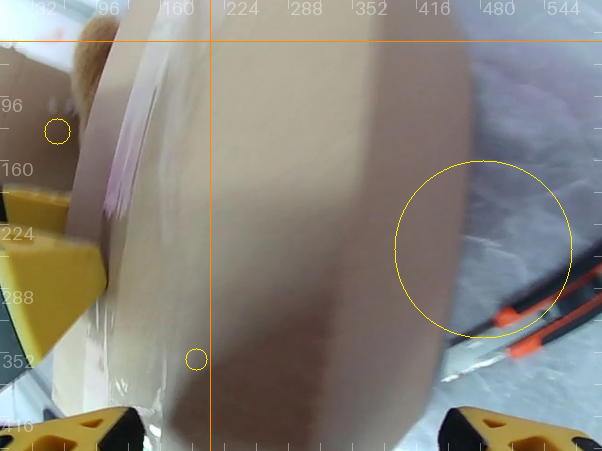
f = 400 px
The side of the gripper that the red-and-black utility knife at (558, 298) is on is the right.
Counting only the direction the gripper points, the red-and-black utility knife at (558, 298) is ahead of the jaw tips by 7.8 cm.
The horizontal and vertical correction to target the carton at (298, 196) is 0.1 cm left and 5.5 cm up.
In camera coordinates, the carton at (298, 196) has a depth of 8.2 cm.
